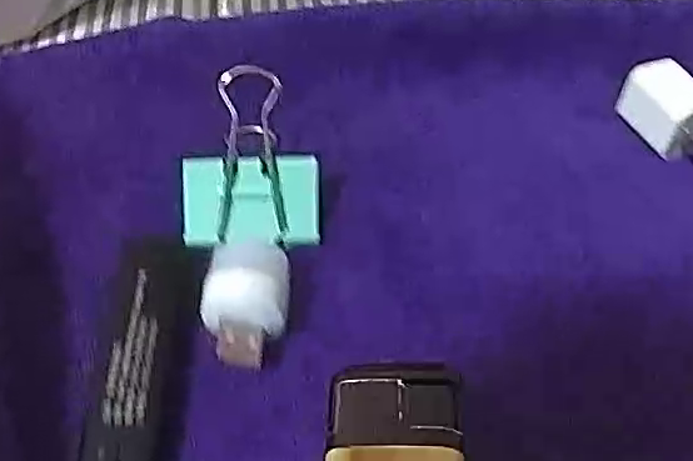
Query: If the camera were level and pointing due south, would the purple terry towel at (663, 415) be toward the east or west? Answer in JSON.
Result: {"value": "west"}
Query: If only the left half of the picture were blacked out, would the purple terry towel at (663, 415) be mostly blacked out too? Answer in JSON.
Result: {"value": "no"}
